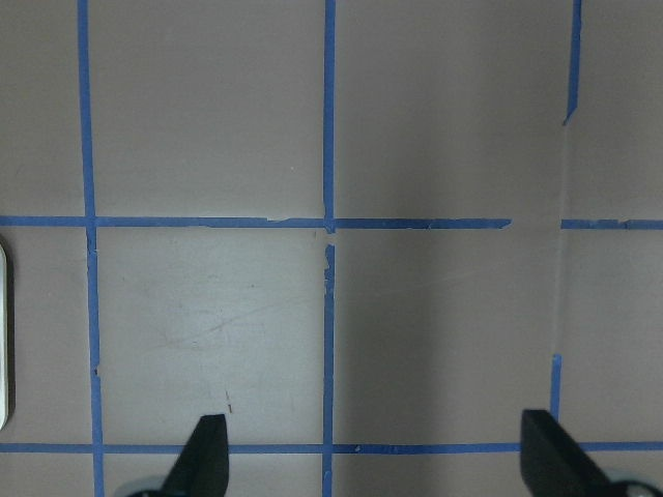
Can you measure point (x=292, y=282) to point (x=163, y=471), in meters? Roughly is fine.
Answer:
0.24 meters.
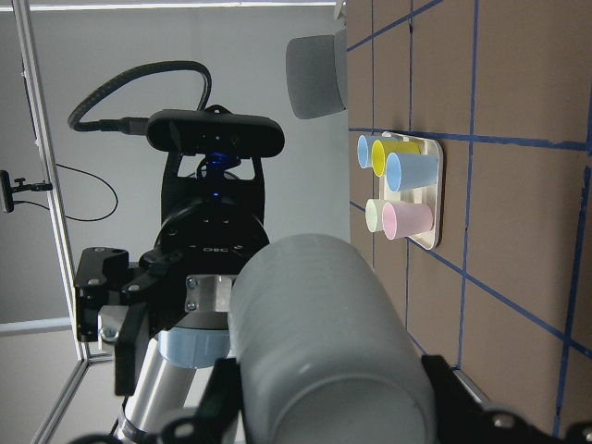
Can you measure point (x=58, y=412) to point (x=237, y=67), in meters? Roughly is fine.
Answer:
1.66 meters.
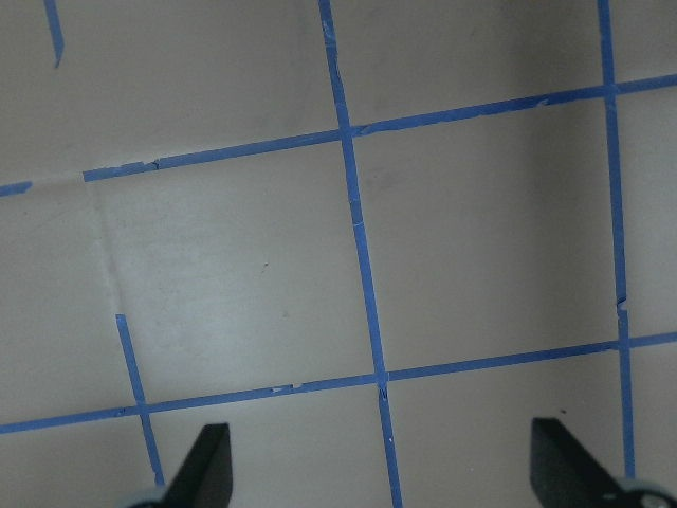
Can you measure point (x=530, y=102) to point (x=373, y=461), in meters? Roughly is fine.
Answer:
0.38 meters.
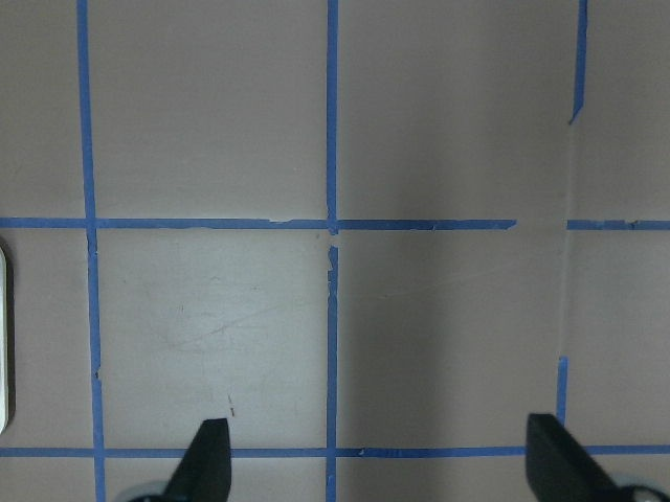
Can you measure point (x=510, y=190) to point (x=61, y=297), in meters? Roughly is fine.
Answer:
0.46 meters.
